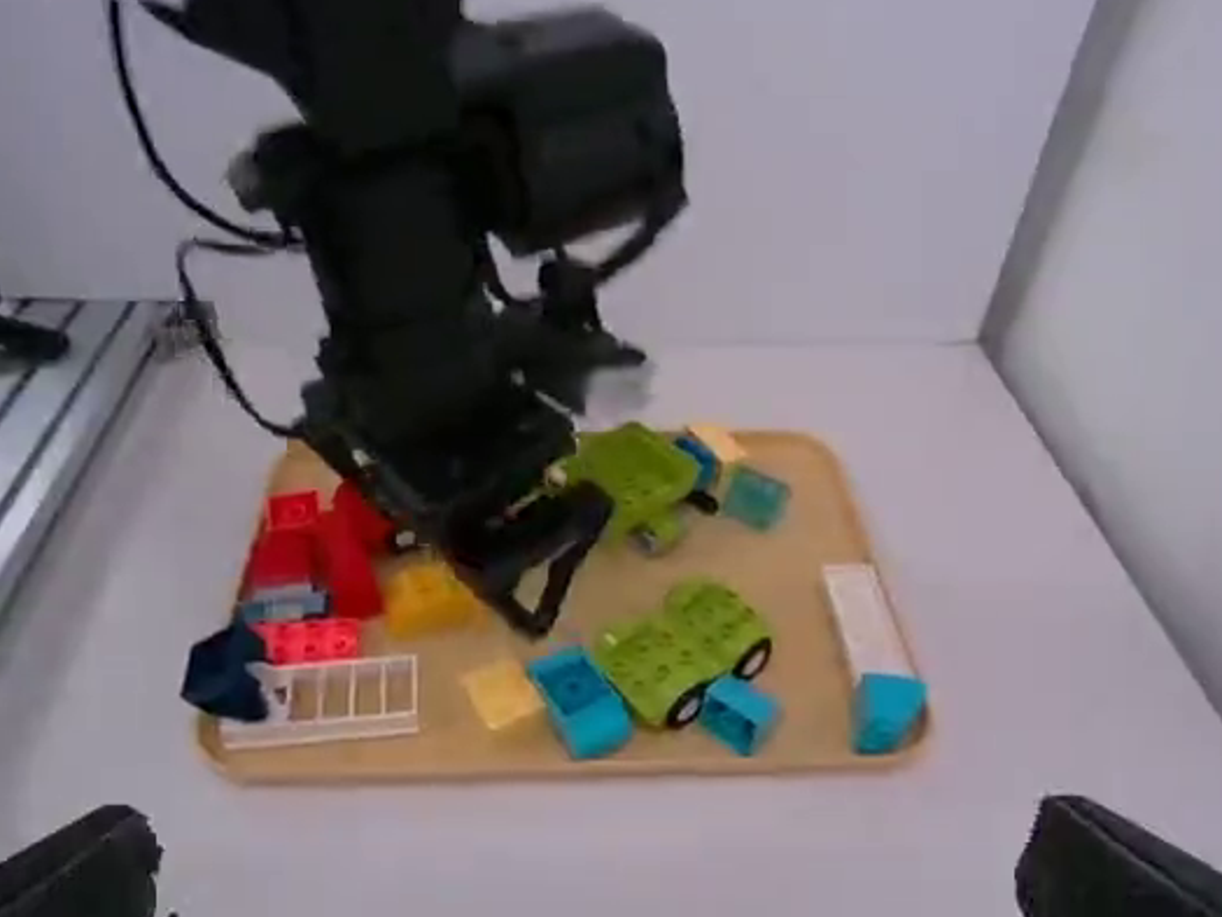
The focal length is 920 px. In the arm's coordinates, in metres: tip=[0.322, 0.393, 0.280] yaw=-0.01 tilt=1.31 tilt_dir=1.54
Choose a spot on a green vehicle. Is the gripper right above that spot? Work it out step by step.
Green vehicle: at (684, 649)
Spot straight below the gripper: below the picture
Gap right in the picture ≈ 0.062 m
Gap up in the picture ≈ 0.274 m
Picture right, in the arm's axes = (cos(yaw), sin(yaw)) = (cos(-0.01), sin(-0.01)) = (1.000, -0.010)
Picture up, in the arm's axes = (-sin(yaw), cos(yaw)) = (0.010, 1.000)
Move = gap right × picture right + gap up × picture up = 0.062 × (1.000, -0.010) + 0.274 × (0.010, 1.000) = (0.065, 0.273) m
Target = tip + move = (0.322, 0.393) + (0.065, 0.273) = (0.387, 0.666) m
Length of the move = √(0.065² + 0.273²) = 0.281 m
Lined up (within 0.02 m)? 0.281 ≥ 0.02, so no
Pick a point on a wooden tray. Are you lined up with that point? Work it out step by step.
Wooden tray: at (796, 752)
Spot straight below the gripper: below the picture
Gap right in the picture ≈ 0.118 m
Gap up in the picture ≈ 0.225 m
Picture right, in the arm's axes = (cos(yaw), sin(yaw)) = (cos(-0.01), sin(-0.01)) = (1.000, -0.010)
Picture up, in the arm's axes = (-sin(yaw), cos(yaw)) = (0.010, 1.000)
Move = gap right × picture right + gap up × picture up = 0.118 × (1.000, -0.010) + 0.225 × (0.010, 1.000) = (0.120, 0.224) m
Target = tip + move = (0.322, 0.393) + (0.120, 0.224) = (0.442, 0.617) m
Length of the move = √(0.120² + 0.224²) = 0.254 m
Lined up (within 0.02 m)? 0.254 ≥ 0.02, so no
